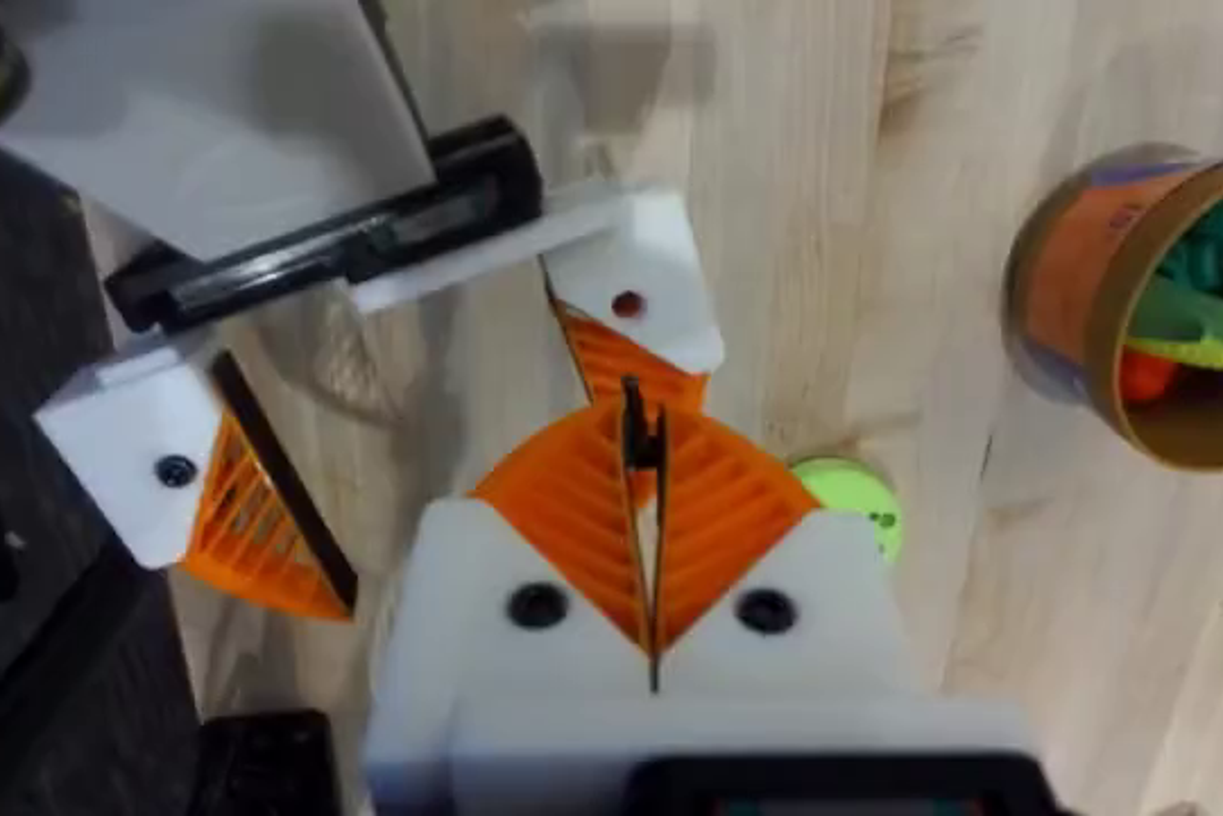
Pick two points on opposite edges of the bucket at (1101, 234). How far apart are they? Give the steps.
Actual span ≈ 13.8 cm
Edge pixels: (1176, 162), (1176, 465)
Span in the image = 465 - 162 = 303 px
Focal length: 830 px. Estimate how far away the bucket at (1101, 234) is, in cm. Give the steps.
Distance from the camera = focal length × actual span / span in the image = 830 × 13.8 / 303 = 37.8 cm
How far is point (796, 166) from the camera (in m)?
0.399
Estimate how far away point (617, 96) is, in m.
0.375
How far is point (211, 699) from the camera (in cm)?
46.0
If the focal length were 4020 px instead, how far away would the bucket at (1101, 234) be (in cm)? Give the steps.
Distance from the camera = focal length × actual span / span in the image = 4020 × 13.8 / 303 = 183.1 cm
